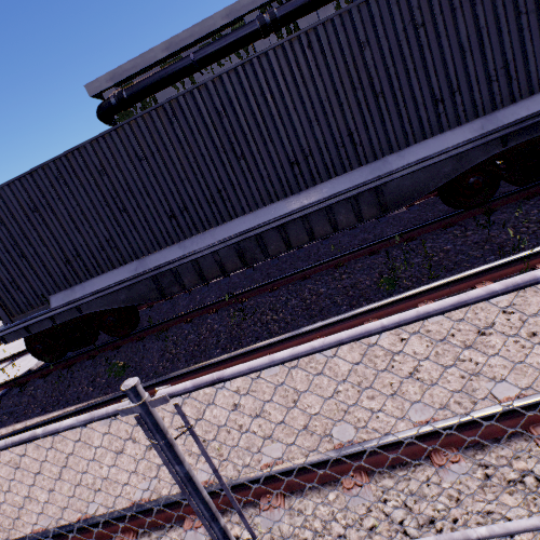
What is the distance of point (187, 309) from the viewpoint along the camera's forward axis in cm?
827

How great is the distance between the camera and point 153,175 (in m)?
6.29

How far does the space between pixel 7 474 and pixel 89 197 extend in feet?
15.3

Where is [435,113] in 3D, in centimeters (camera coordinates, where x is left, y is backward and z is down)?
(-274, -585, -261)

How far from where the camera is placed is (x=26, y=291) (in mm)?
7241

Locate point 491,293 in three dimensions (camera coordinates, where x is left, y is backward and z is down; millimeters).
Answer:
(-658, -1076, 66)

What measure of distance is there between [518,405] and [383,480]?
1.16m

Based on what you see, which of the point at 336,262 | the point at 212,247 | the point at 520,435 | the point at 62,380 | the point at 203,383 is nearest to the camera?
the point at 203,383

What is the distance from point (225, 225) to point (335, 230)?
2.07 meters

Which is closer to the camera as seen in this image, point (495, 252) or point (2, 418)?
point (495, 252)

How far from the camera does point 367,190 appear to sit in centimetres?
622

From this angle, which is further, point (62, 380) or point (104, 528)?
point (62, 380)

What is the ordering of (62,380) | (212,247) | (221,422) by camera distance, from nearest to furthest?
(221,422) < (212,247) < (62,380)

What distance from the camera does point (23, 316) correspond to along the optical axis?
7.43 metres

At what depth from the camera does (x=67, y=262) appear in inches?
274

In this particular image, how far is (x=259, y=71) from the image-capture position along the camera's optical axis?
5.65m

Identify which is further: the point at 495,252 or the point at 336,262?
the point at 336,262

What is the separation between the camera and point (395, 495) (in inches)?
106

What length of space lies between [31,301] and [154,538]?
245 inches

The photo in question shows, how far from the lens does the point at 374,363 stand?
13.5ft

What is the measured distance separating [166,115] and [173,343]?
435cm

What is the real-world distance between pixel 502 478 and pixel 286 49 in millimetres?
6003

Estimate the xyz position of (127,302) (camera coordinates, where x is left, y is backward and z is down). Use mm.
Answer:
(3014, -7152, 681)
